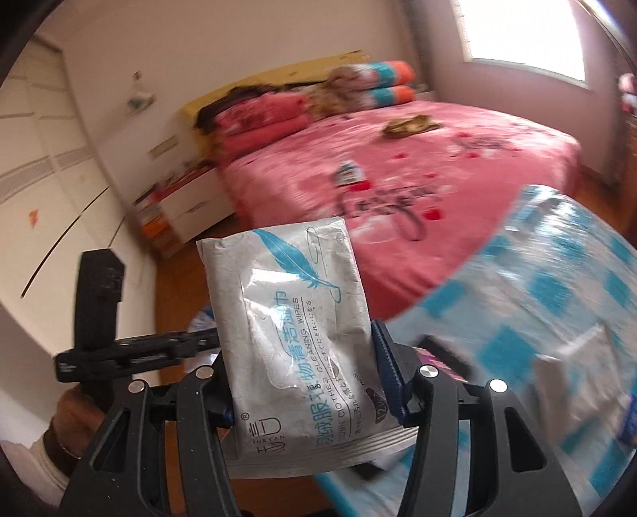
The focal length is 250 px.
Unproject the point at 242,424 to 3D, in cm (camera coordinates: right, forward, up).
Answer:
(-2.8, 6.9, -5.7)

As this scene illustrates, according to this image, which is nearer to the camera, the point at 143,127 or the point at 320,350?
the point at 320,350

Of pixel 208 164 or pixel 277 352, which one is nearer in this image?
pixel 277 352

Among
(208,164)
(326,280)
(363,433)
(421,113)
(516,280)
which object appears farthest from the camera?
(208,164)

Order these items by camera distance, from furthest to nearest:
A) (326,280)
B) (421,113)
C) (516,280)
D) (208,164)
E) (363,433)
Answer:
(208,164) > (421,113) > (516,280) > (326,280) > (363,433)

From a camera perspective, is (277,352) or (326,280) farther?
(326,280)

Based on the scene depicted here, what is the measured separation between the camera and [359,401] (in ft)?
0.278

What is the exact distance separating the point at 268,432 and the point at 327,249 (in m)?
0.086

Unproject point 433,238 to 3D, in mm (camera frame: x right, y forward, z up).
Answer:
(225, 453, 49)

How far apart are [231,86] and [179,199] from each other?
1034 millimetres

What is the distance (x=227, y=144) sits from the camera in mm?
1372

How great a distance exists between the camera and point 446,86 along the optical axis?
2011 millimetres

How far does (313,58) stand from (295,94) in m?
0.871

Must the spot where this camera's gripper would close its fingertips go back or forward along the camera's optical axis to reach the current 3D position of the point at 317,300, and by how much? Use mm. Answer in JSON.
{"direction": "back", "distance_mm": 22}

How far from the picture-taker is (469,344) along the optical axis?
7.75 inches

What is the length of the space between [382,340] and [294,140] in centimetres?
155.5

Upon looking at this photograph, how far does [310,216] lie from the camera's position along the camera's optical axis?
2.109ft

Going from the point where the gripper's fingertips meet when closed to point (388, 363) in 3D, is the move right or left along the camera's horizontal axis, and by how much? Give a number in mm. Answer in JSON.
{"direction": "right", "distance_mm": 25}

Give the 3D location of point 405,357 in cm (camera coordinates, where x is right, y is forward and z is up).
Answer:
(3.3, 8.7, -3.7)

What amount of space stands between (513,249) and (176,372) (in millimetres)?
1332

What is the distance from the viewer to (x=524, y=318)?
0.624ft

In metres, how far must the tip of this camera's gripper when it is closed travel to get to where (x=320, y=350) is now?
0.034

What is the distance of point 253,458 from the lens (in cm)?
7.2

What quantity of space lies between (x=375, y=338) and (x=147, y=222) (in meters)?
1.991

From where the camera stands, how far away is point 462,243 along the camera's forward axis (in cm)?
42.2

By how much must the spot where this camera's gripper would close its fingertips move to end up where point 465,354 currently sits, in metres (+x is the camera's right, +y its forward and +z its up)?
(0.136, 0.062, -0.050)

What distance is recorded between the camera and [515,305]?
0.204 m
